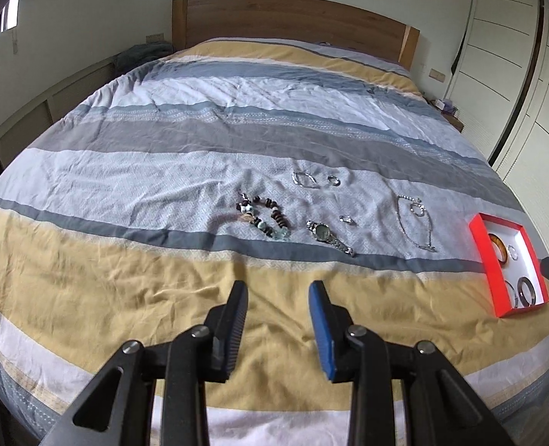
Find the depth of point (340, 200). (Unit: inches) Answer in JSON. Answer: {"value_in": 13.8}
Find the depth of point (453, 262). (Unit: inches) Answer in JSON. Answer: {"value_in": 11.3}
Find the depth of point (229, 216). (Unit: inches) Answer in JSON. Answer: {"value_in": 11.8}
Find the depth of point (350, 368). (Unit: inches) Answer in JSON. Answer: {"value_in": 2.4}
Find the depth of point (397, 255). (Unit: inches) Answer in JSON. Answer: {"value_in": 11.5}
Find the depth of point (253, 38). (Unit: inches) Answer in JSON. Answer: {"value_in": 44.0}
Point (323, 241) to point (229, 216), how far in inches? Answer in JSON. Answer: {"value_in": 4.9}
